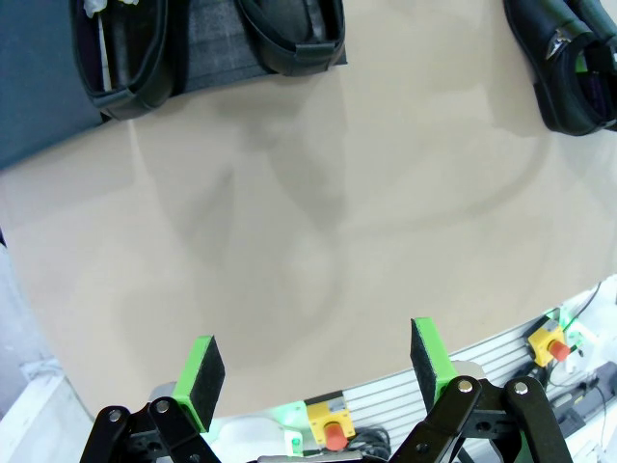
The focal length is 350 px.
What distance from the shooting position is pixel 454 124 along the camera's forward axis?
14.70 inches

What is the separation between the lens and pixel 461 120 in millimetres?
373

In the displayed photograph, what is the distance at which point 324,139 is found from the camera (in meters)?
0.36

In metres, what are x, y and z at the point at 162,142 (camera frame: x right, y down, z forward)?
(-0.156, -0.100, 0.339)

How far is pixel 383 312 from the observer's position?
422mm

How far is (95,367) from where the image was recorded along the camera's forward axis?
0.39 m

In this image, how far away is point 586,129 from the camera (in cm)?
32.2

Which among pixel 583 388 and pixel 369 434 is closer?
pixel 369 434

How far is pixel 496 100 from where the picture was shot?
371 mm

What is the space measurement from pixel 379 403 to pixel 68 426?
1.53 m

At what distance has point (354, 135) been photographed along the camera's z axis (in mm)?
363

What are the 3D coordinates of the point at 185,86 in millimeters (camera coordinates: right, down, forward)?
(-109, -131, 273)

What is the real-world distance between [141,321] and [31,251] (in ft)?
0.57

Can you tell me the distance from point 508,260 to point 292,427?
489 millimetres

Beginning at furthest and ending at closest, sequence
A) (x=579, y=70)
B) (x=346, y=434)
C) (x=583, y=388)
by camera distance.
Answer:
1. (x=583, y=388)
2. (x=346, y=434)
3. (x=579, y=70)

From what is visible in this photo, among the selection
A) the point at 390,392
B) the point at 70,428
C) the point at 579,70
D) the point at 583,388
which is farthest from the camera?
the point at 70,428

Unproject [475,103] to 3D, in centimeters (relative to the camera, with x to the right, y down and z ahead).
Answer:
(19.9, -16.1, 36.9)

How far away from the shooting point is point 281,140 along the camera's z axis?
0.36 metres

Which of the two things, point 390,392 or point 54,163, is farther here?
point 390,392

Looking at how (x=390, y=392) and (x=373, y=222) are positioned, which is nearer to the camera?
(x=373, y=222)

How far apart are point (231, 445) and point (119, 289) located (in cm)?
37.7

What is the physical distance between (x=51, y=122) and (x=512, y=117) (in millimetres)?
520

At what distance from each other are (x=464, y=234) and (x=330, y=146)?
0.660 feet
